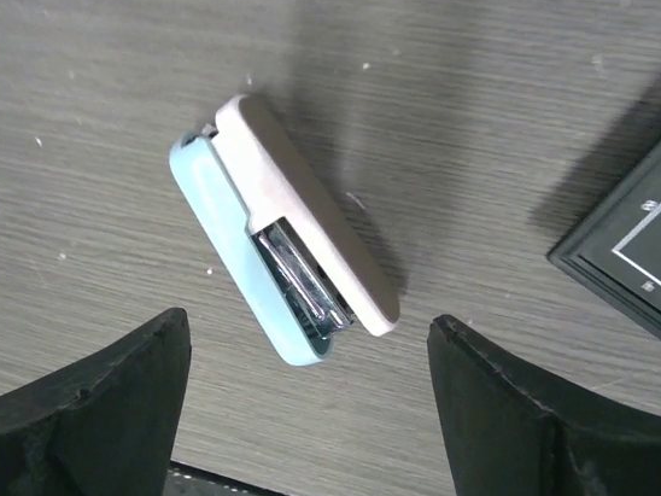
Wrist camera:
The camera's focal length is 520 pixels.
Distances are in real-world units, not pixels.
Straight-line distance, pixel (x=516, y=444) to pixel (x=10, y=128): 9.5 inches.
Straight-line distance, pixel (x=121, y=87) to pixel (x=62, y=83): 1.1 inches.
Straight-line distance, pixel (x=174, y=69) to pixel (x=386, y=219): 4.0 inches.
